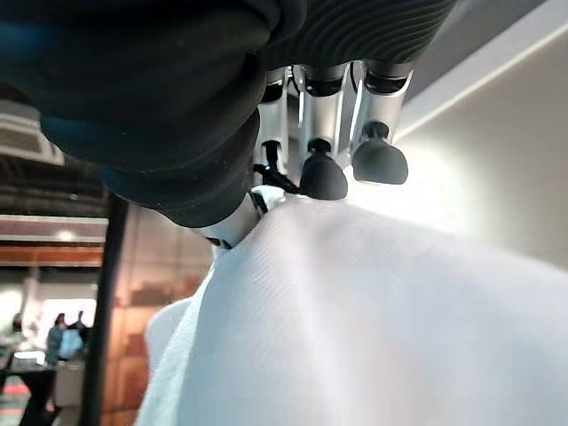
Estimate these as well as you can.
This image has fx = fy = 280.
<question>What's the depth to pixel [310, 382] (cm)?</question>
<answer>7 cm</answer>
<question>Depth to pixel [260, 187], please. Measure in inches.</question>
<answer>5 in</answer>
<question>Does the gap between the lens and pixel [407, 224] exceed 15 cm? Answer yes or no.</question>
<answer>No</answer>
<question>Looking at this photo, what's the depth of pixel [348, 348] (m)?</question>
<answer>0.08 m</answer>
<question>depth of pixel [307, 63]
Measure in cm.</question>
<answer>9 cm</answer>
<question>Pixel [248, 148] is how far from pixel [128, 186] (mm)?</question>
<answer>36 mm</answer>
